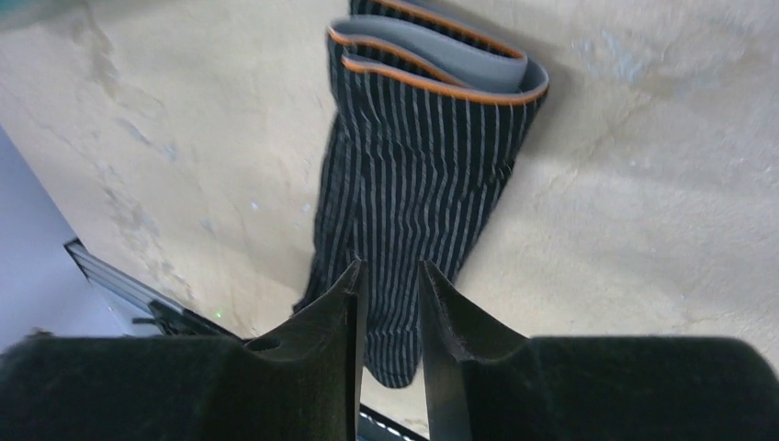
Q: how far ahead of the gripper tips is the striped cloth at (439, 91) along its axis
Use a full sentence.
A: The remaining forward travel before the fingers are even with the striped cloth is 43 mm.
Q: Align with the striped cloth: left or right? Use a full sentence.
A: Aligning the TCP with the striped cloth requires a shift to the right.
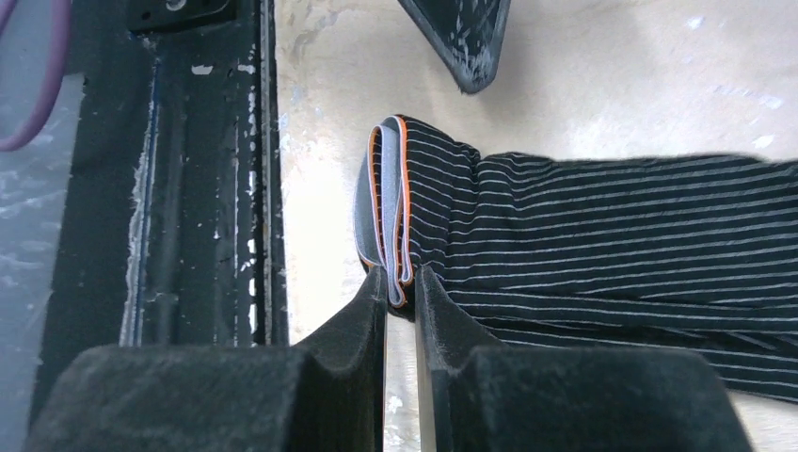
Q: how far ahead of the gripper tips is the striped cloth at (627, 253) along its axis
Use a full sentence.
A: The remaining forward travel before the fingers are even with the striped cloth is 17 mm.
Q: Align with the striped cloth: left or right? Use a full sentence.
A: Aligning the TCP with the striped cloth requires a shift to the right.
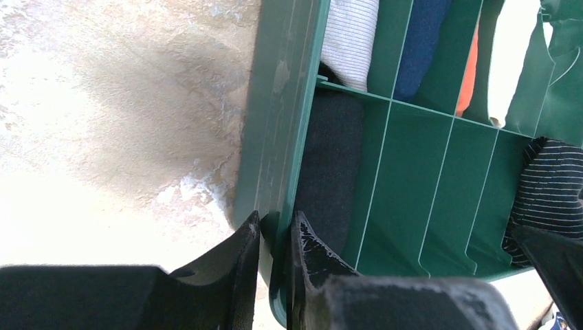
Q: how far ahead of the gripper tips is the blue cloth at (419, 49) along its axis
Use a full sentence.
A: The remaining forward travel before the fingers are even with the blue cloth at (419, 49) is 89 mm.
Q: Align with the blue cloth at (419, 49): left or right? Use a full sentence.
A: Aligning the TCP with the blue cloth at (419, 49) requires a shift to the right.
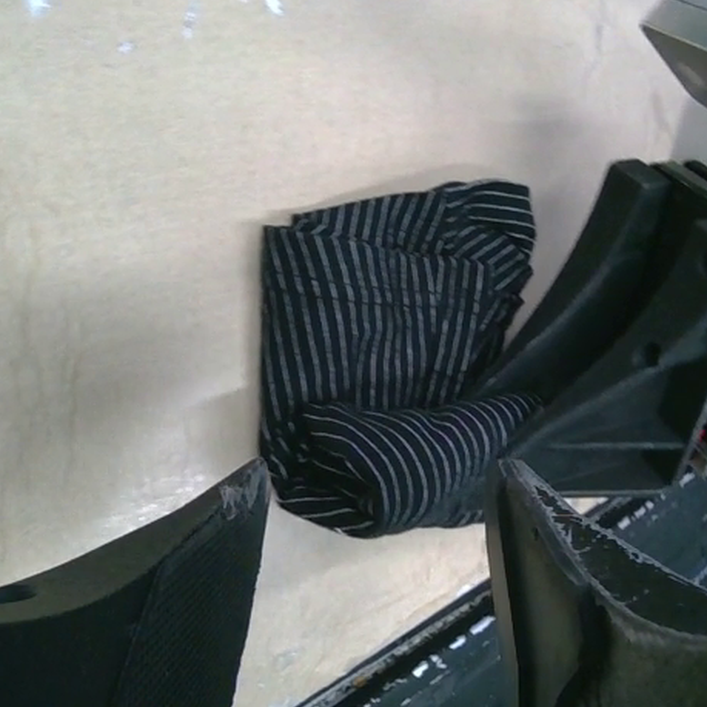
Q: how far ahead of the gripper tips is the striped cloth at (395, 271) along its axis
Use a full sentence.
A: The remaining forward travel before the fingers are even with the striped cloth at (395, 271) is 101 mm.
